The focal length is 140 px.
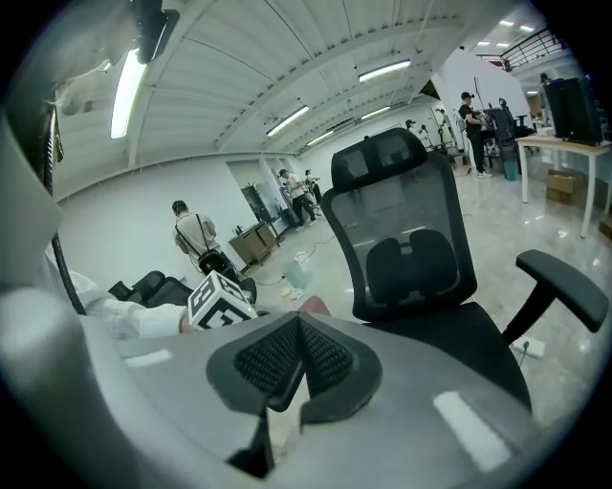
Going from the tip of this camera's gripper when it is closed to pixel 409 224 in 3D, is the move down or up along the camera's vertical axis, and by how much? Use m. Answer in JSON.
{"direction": "up", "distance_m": 0.111}

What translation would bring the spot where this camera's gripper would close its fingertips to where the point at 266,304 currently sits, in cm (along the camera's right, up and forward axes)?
(-44.3, -74.7, 161.0)

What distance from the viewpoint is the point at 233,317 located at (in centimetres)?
16.3

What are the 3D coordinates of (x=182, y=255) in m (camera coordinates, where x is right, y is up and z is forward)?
(-2.111, -0.256, 2.124)

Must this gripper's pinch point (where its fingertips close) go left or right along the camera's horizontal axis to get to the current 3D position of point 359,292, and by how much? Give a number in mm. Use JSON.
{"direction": "right", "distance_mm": 224}

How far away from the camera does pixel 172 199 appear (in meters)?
2.13

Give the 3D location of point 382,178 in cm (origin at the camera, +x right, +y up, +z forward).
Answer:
(30.8, 24.0, 48.3)

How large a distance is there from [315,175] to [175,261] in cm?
548.8

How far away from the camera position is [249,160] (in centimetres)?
421.2

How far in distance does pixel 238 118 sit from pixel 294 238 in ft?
9.78

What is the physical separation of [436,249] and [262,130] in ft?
14.96

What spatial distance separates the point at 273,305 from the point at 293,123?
4.73 metres

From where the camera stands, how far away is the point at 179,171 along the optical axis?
2266mm

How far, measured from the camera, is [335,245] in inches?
88.63

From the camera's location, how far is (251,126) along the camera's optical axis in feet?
9.63

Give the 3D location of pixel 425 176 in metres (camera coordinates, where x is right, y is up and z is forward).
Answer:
(0.448, 0.237, 0.407)

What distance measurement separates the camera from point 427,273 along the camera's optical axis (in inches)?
15.83

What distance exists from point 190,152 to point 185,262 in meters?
2.29

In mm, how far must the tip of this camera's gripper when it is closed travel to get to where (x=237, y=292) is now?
135

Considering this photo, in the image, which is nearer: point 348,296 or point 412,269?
point 412,269

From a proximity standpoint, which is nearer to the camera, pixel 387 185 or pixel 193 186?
pixel 387 185

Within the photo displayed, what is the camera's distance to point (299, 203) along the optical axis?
12.443 feet

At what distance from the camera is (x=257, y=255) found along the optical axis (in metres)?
2.99

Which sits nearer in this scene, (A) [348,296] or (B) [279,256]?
(A) [348,296]

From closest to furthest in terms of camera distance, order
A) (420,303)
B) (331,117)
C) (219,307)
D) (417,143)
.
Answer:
(219,307) < (417,143) < (420,303) < (331,117)

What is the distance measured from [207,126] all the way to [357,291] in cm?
355.7

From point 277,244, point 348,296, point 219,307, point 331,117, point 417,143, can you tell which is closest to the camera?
point 219,307
